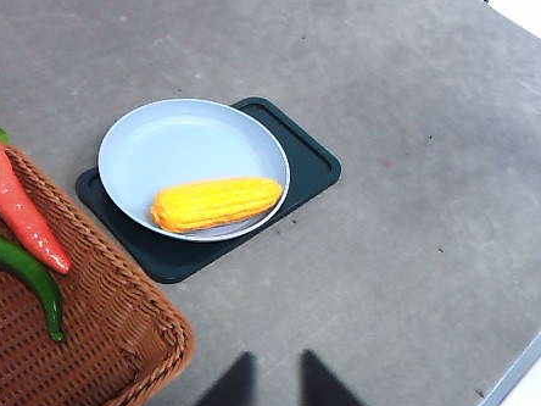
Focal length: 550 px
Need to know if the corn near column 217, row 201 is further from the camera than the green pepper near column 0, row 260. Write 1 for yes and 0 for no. 1
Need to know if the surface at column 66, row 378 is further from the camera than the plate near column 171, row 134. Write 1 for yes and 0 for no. 0
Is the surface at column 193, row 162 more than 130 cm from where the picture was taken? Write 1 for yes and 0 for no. 0
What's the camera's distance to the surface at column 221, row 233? 22.1 in
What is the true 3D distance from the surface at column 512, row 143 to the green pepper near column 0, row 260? 25.0 in
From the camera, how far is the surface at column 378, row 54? 32.9 in
